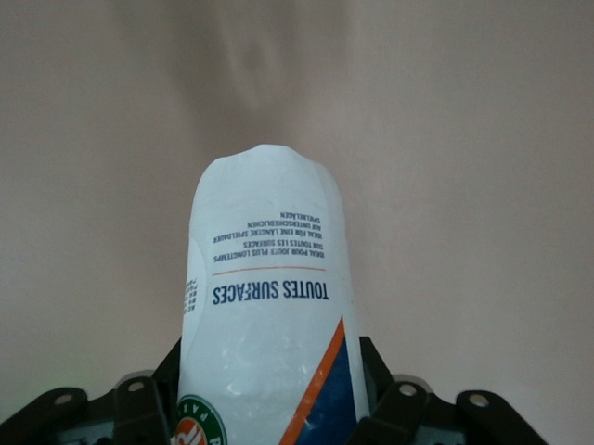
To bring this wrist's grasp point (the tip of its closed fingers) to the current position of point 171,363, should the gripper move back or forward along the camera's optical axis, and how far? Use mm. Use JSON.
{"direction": "back", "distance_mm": 37}

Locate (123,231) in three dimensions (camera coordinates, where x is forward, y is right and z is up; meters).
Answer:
(0.341, -0.167, -0.005)

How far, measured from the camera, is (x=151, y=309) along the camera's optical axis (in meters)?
0.40

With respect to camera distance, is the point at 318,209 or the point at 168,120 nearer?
the point at 318,209

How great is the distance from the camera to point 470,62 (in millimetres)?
247

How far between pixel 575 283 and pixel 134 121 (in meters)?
0.42

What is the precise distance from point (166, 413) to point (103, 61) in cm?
25.4

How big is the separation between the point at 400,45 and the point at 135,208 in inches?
10.07

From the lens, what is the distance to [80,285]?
0.38m

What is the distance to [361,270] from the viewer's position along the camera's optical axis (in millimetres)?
350

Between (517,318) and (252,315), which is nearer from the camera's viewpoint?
(252,315)

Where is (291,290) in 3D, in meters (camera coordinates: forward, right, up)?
(0.125, -0.003, -0.022)

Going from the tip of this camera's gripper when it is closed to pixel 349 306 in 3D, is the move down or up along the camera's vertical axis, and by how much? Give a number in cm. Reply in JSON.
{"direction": "up", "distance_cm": 3.2}

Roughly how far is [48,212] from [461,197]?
1.222ft

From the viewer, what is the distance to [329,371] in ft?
0.38

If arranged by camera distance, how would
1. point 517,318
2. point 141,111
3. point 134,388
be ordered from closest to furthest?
1. point 134,388
2. point 141,111
3. point 517,318

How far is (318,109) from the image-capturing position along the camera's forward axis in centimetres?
27.0

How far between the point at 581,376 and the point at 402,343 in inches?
8.59

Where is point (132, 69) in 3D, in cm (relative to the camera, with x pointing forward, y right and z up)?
(26.1, -12.3, 11.5)

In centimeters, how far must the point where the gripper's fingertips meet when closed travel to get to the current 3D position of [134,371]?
37.7

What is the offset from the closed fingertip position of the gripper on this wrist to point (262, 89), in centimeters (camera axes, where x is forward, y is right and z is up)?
(10.0, -1.7, 16.3)

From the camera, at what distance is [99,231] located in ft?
1.12

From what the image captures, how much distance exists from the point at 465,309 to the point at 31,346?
51.3 cm

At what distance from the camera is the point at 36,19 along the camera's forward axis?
24.7 centimetres

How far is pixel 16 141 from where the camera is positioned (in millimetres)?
296

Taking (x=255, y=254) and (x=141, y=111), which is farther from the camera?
(x=141, y=111)

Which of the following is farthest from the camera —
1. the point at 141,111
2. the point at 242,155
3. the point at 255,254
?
the point at 141,111
